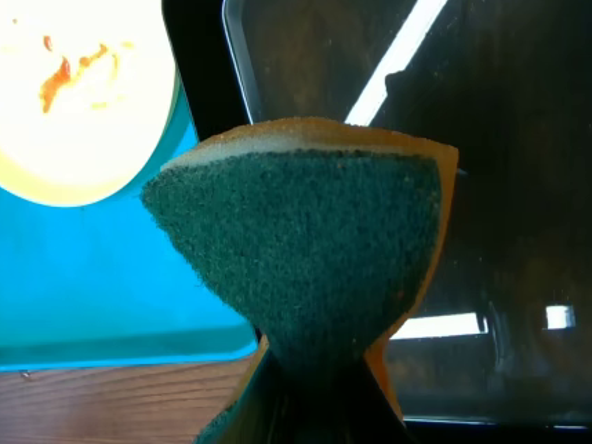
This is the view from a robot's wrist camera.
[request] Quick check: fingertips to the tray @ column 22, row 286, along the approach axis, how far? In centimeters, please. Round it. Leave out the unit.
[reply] 20
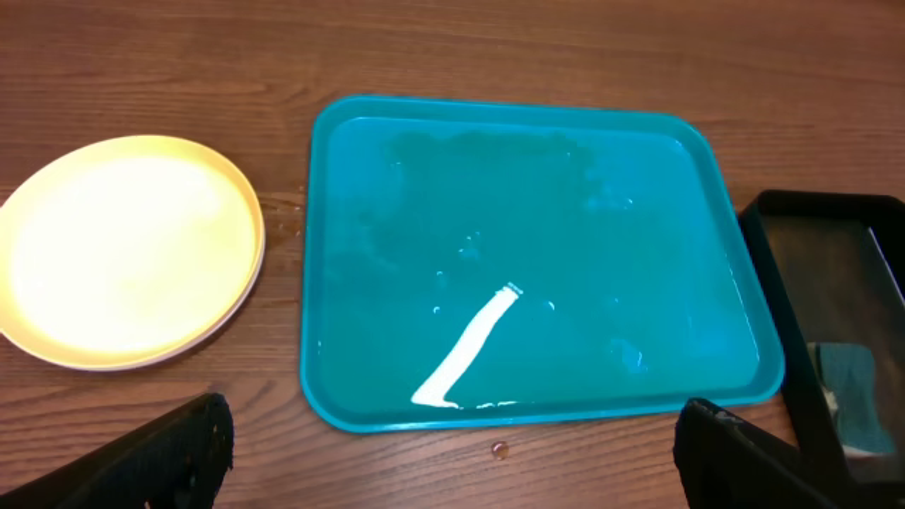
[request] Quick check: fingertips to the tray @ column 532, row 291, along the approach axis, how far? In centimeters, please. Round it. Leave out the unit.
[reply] 27
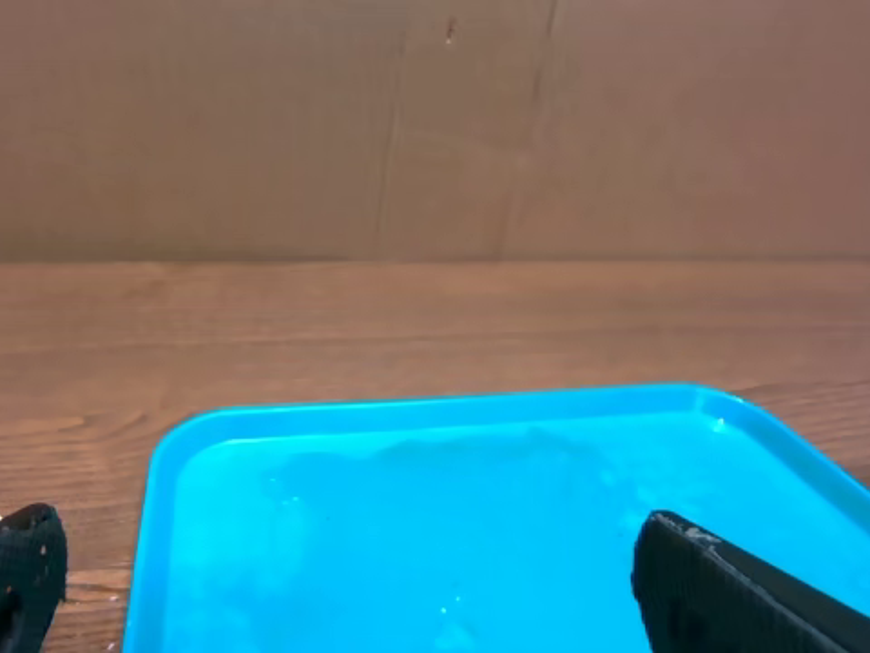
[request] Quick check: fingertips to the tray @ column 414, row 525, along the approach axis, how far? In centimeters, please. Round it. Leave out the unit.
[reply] 17
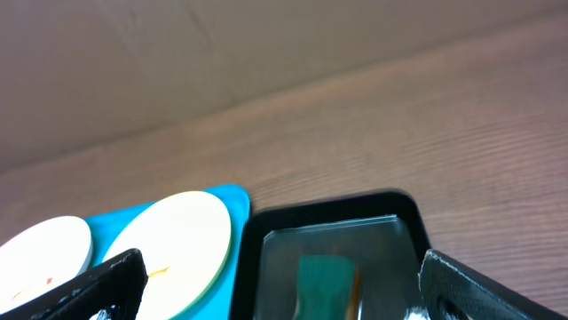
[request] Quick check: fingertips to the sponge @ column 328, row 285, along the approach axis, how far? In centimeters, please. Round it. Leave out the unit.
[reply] 12
